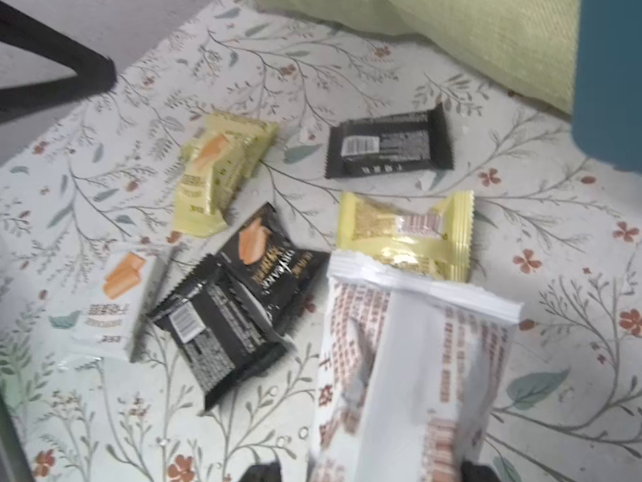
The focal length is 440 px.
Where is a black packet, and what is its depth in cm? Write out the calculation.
Pixel: (389, 144)
Opposite edges: (328, 146), (448, 136)
Size in the image = sqrt((448 - 328)**2 + (146 - 136)**2) = 120 px
True size ~ 8.4 cm
Distance = focal length * true size / size in the image = 440 * 8.4 / 120 = 30.8 cm
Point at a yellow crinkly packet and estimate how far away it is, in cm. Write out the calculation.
Pixel: (424, 243)
Opposite edges: (339, 227), (471, 236)
Size in the image = sqrt((471 - 339)**2 + (236 - 227)**2) = 132 px
True size ~ 7.8 cm
Distance = focal length * true size / size in the image = 440 * 7.8 / 132 = 26.0 cm
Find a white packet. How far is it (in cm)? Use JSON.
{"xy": [415, 340], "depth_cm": 10.1}
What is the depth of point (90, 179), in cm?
40.2
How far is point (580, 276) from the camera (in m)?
0.239
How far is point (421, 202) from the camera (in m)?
0.295
